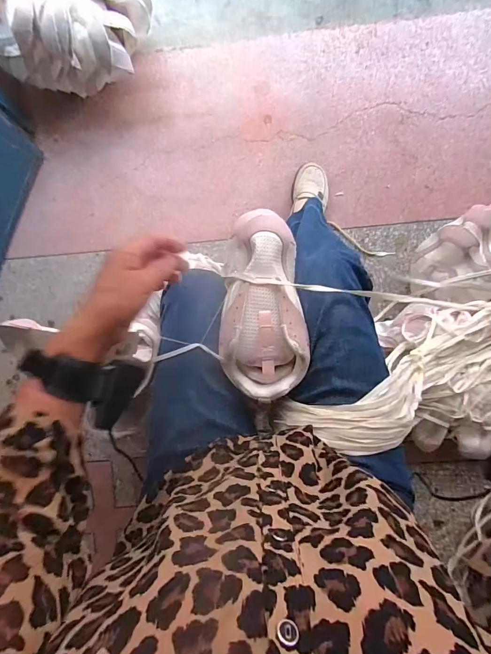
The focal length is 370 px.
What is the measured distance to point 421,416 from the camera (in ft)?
2.48

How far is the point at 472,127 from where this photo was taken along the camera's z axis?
0.96m

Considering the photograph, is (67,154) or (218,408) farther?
(67,154)

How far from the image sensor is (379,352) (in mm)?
496

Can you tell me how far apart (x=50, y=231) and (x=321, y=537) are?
976mm

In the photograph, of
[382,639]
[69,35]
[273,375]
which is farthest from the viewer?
[69,35]

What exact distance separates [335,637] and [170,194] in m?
0.94

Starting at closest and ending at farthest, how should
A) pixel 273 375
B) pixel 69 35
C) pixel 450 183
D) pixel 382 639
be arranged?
pixel 382 639 → pixel 273 375 → pixel 69 35 → pixel 450 183

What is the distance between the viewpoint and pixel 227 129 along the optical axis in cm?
97.2

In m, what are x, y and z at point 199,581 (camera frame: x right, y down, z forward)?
(-0.027, 0.153, 0.216)

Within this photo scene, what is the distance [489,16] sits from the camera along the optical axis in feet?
3.39

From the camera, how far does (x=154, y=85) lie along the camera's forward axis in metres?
1.01

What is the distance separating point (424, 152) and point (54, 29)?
901 mm

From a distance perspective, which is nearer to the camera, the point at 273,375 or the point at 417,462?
the point at 273,375

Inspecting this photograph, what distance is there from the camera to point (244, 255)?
19.39 inches

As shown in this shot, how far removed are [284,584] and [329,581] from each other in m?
0.03

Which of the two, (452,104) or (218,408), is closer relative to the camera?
(218,408)

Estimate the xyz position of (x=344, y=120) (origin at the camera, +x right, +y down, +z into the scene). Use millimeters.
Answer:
(257, -534, 963)

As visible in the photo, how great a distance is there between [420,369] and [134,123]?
37.23 inches

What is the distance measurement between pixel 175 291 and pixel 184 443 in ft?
0.68

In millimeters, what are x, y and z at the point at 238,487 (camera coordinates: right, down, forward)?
(-7, 154, 346)

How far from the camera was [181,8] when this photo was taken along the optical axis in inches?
42.10

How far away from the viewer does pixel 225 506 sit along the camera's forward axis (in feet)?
1.04
